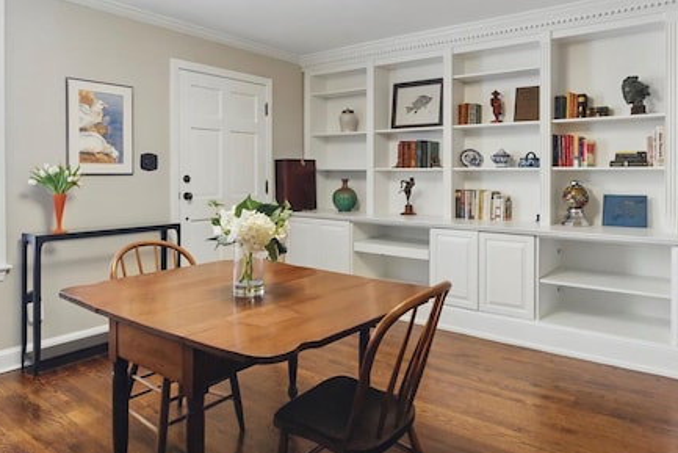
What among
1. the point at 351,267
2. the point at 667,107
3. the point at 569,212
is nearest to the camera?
the point at 667,107

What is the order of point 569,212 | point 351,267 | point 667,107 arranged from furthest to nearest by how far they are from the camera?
point 351,267, point 569,212, point 667,107

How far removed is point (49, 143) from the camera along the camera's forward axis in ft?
10.8

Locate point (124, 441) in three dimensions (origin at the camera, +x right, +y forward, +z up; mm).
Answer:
(-749, 1862, -750)

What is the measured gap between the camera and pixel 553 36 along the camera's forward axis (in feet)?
11.1

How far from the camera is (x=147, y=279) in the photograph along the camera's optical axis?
2171 millimetres

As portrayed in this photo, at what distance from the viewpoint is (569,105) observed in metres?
3.42

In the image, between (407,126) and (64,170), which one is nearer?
(64,170)

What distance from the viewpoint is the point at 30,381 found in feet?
10.1

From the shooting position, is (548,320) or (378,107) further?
(378,107)

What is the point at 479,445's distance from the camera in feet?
7.25

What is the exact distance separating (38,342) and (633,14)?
434cm

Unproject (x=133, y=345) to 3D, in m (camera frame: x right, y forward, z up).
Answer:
(-0.66, 1.69, -0.38)

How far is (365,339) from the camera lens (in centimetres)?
215

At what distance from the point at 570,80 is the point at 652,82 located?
1.86 feet

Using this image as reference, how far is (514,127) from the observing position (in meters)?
3.83

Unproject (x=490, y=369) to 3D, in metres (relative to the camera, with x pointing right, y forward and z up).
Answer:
(0.96, 3.05, -0.88)

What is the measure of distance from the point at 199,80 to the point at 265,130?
82cm

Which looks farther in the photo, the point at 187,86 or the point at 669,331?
the point at 187,86

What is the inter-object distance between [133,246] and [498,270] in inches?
94.4

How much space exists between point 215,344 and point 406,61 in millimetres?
3574

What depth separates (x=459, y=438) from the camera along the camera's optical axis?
228 centimetres

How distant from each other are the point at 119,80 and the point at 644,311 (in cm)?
416
